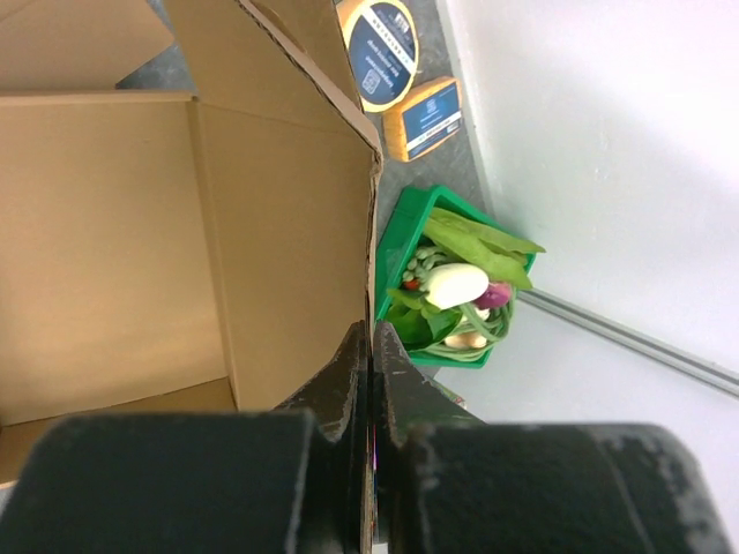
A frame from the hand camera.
Prompt: Tell me whether the surface at (52, 416) is closer to the camera than the surface at (711, 364). Answer yes or no.
Response: yes

Prompt: At what distance from the camera does the surface at (507, 84) appear? Tell me briefly.
Response: It's 595mm away.

Prompt: Work out how far the surface at (433, 216) is from the camera's viewpoint. Tell me briefly.
Response: Approximately 610mm.

Prompt: Which has more distance from the camera: the surface at (684, 142) or the surface at (61, 369)? Tell me briefly.
Response: The surface at (684, 142), it's more distant.

